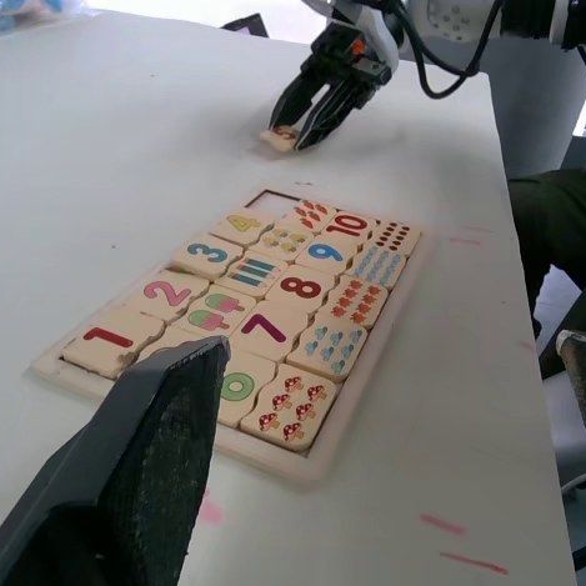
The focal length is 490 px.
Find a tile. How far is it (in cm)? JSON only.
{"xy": [120, 331], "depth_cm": 21.5}
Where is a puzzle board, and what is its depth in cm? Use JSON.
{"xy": [306, 286], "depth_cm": 25.8}
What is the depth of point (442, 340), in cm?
24.5
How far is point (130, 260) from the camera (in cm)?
26.1
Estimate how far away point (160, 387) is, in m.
0.069
